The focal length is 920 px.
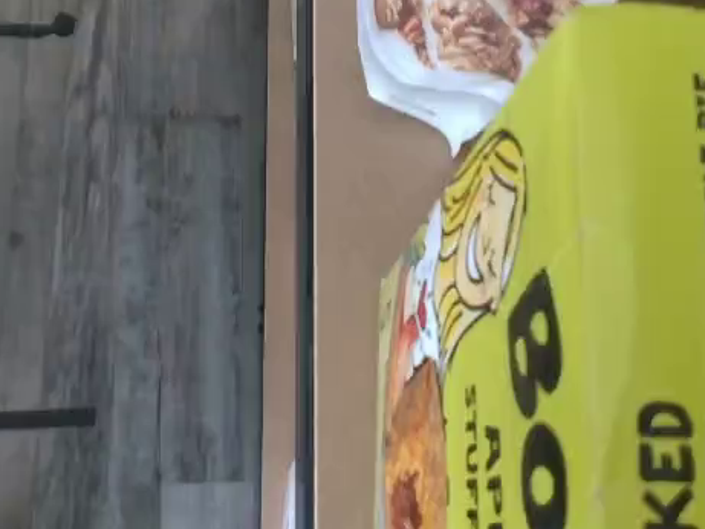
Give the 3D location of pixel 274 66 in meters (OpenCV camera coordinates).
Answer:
(-0.089, -0.225, 1.049)

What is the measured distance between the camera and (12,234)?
3.363 ft

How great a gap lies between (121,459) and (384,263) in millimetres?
745

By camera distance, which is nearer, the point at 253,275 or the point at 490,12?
the point at 490,12

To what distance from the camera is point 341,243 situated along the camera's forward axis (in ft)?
0.951

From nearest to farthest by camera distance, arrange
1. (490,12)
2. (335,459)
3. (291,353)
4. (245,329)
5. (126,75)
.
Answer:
(490,12), (335,459), (291,353), (245,329), (126,75)

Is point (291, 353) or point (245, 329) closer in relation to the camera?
point (291, 353)

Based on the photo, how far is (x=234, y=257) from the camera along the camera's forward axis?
3.445 ft

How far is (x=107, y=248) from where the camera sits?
1033 mm

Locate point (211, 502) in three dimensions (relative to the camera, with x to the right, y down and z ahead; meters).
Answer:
(-0.146, 0.246, 0.960)

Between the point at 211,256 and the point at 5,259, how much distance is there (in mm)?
222

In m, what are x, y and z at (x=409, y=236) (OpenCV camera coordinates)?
(0.018, -0.009, 0.293)

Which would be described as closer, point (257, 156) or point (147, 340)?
point (147, 340)

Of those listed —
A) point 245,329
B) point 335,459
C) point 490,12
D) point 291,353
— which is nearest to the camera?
point 490,12

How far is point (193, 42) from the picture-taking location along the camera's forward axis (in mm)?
1132

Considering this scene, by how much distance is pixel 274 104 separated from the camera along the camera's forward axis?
1.030 meters

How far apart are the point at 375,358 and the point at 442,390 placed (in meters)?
0.087

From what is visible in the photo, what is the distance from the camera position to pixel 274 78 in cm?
104.2

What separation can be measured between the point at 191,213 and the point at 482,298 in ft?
3.011

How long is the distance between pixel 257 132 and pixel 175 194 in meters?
0.127

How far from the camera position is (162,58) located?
3.670 feet

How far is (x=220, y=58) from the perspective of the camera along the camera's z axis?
112.9 centimetres

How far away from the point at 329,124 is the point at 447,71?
0.050m
